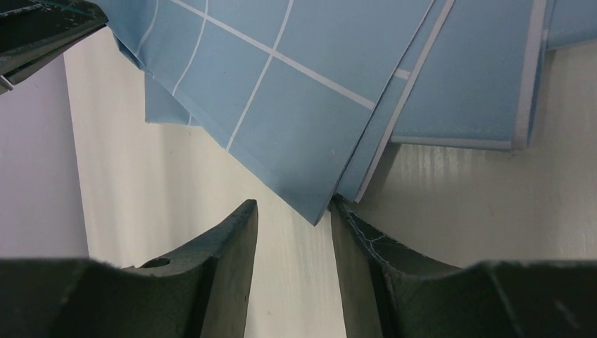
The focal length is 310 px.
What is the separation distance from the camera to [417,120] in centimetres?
11.4

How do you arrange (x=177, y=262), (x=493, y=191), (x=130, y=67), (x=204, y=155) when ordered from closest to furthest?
(x=177, y=262) → (x=493, y=191) → (x=204, y=155) → (x=130, y=67)

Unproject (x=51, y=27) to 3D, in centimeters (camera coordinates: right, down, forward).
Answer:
(-16.8, -9.7, 20.7)

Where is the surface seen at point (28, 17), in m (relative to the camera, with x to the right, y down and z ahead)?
(-0.178, -0.101, 0.201)

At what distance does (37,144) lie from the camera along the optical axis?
0.579 metres

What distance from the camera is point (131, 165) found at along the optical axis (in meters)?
0.368

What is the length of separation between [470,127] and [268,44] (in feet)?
0.369

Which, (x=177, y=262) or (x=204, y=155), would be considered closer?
(x=177, y=262)

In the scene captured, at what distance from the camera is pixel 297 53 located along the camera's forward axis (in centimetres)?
15.2

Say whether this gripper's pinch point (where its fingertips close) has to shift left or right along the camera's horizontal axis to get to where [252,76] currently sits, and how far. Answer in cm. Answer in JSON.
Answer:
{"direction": "left", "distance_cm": 2.4}

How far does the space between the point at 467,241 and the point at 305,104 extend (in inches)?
3.60

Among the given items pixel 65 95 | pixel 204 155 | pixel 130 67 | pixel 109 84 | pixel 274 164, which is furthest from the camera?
pixel 65 95

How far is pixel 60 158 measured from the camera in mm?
603

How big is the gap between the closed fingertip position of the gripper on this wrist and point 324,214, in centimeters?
1.9

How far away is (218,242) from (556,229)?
10.3 centimetres

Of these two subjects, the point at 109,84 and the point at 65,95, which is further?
the point at 65,95

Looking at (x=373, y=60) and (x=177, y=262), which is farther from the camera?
(x=373, y=60)

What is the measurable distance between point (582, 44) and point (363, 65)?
6.8 centimetres

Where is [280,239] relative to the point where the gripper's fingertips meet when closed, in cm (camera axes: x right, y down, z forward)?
(-0.8, 2.5, 3.6)

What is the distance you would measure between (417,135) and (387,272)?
0.068 m

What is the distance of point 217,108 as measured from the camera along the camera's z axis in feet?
0.657

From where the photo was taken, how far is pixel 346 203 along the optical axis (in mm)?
144

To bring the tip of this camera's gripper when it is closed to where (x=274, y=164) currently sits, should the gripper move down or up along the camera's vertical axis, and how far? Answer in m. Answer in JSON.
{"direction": "up", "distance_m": 0.020}

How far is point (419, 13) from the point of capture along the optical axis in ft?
0.361

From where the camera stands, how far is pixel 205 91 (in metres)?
0.208

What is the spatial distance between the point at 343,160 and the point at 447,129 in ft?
0.150

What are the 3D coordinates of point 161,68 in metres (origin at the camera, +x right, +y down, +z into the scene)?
(-0.109, -0.082, 0.245)
